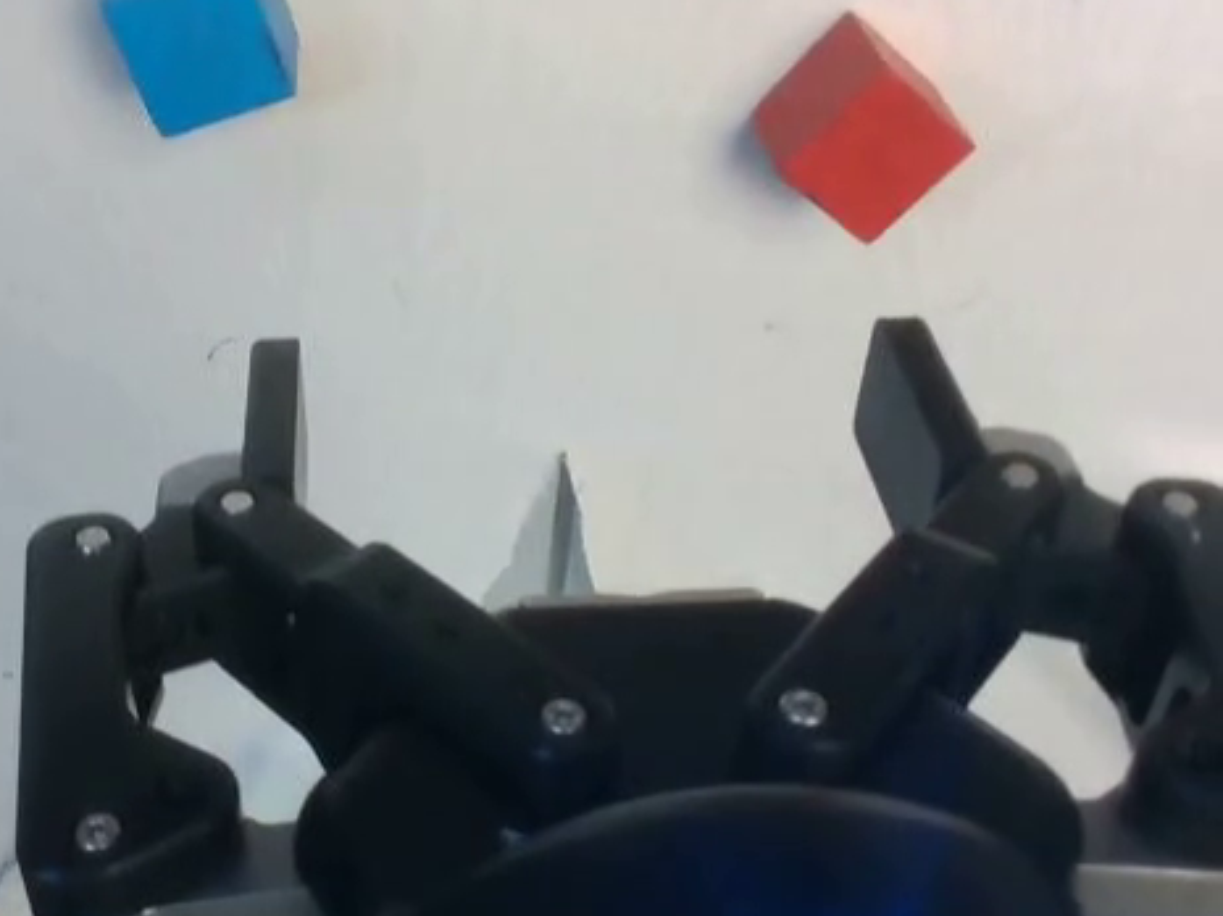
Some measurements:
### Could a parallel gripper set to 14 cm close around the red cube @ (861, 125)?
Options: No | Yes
Yes

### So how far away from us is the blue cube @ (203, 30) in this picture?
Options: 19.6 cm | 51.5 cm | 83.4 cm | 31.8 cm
51.5 cm

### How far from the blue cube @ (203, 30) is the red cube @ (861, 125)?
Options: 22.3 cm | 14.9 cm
22.3 cm

